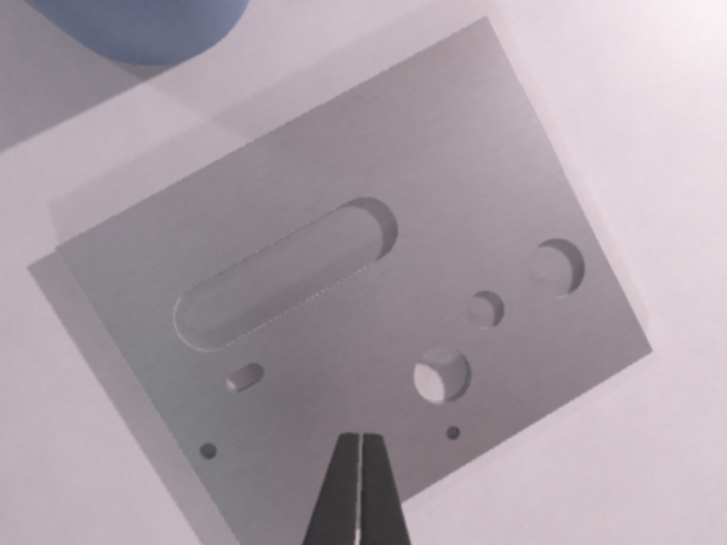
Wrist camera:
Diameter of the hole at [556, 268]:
3cm
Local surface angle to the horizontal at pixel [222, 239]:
0 degrees
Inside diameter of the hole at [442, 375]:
3cm
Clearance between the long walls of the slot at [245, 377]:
1cm
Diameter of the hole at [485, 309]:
2cm
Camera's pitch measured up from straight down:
7 degrees
